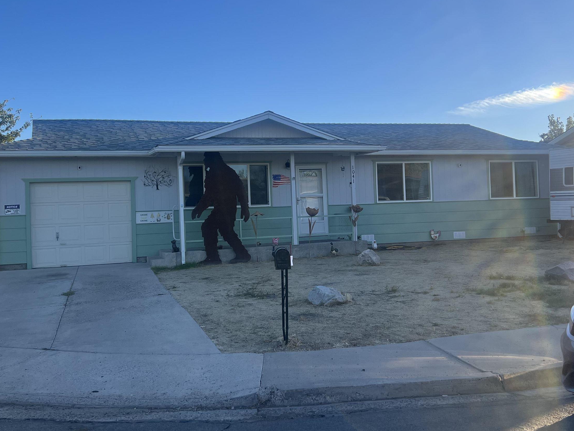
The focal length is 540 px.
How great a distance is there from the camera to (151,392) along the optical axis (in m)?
5.10

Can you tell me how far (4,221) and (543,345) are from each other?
11691 mm

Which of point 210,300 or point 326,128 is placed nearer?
point 210,300

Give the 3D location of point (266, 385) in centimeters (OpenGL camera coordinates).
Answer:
(-19, -156, -505)

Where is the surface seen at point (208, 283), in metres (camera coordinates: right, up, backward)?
(-1.54, -1.32, -10.64)

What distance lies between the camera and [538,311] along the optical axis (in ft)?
25.3

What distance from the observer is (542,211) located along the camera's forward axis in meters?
17.7

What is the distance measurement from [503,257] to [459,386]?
896cm

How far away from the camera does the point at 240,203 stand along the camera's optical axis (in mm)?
13647

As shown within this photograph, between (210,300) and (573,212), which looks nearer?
(210,300)

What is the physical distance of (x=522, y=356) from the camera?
19.0ft

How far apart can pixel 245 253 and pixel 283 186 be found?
2427 mm

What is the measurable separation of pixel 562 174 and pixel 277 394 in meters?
14.3

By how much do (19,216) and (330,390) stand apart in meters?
10.5

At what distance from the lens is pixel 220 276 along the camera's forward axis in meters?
11.5

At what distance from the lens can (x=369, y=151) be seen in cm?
1419

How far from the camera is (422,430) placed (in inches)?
169

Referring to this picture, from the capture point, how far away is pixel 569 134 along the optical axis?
16.1m

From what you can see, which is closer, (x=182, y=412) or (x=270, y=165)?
(x=182, y=412)

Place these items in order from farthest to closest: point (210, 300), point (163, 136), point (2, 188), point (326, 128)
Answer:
point (326, 128), point (163, 136), point (2, 188), point (210, 300)

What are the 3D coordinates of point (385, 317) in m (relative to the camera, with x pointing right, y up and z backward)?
(1.34, -1.39, -7.54)

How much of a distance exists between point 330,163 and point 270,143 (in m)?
2.65

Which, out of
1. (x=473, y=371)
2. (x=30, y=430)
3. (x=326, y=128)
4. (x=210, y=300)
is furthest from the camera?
(x=326, y=128)
